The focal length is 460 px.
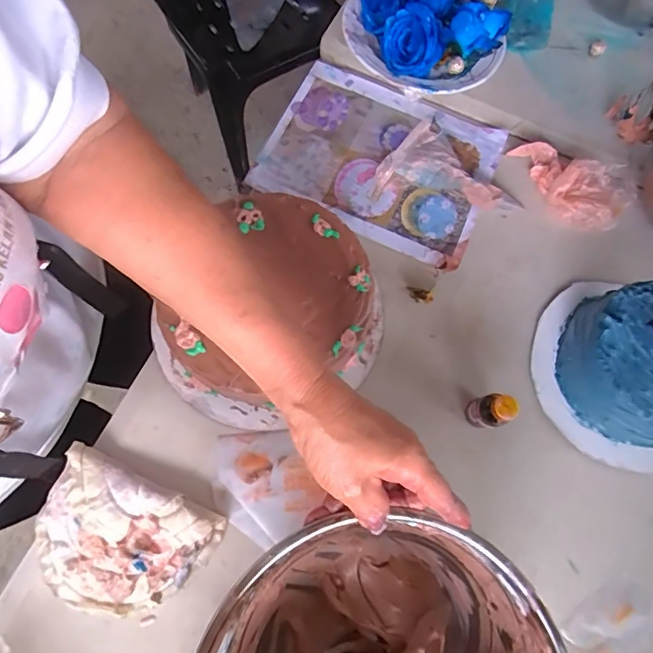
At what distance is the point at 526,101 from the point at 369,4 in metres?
0.25

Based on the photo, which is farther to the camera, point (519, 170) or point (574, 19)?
point (574, 19)

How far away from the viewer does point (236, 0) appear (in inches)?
45.11

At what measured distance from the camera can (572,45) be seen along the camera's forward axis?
631mm

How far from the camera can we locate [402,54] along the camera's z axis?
0.56 m

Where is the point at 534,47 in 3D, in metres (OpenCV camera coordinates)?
(0.301, -0.405, 0.617)

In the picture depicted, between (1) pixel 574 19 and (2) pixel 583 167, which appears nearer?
(2) pixel 583 167

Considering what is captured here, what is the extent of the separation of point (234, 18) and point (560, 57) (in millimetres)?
909

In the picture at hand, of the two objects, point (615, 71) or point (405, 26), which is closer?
point (405, 26)

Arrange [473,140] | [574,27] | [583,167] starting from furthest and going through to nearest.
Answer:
[574,27], [473,140], [583,167]

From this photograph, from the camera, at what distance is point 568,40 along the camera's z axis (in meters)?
0.64

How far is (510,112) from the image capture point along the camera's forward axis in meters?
0.58

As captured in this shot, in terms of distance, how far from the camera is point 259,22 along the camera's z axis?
117.5 centimetres

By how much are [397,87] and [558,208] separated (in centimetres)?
25.7

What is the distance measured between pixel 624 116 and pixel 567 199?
0.14 m

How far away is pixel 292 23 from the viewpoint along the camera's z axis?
112.3 centimetres

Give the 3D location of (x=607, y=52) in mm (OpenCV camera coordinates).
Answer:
(416, -406, 621)

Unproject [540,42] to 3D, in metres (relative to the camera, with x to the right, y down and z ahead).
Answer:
(0.309, -0.409, 0.613)

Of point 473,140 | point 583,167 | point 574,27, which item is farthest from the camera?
point 574,27

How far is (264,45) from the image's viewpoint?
3.979 ft

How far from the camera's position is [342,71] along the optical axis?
605 mm

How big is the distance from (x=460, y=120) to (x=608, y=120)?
202 millimetres

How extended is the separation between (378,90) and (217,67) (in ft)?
2.99
